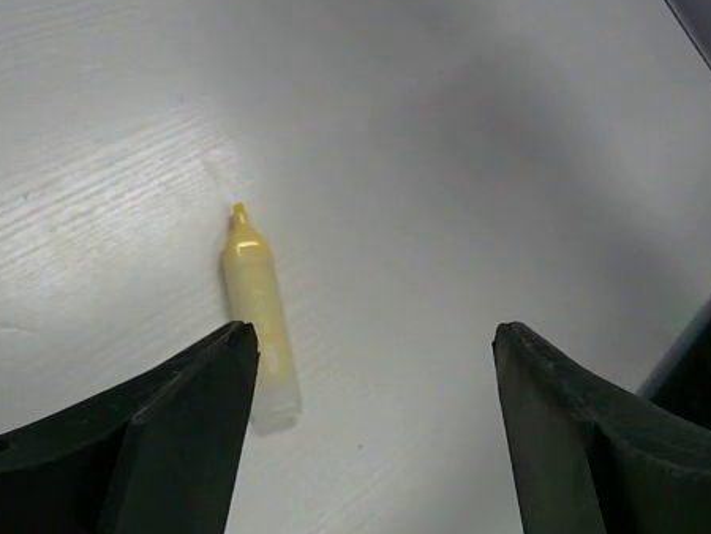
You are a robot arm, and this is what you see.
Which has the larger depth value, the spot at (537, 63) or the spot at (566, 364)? The spot at (537, 63).
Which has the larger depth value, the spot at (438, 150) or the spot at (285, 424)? The spot at (438, 150).
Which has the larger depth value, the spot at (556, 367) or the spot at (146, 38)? The spot at (146, 38).
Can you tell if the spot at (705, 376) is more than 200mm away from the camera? Yes.
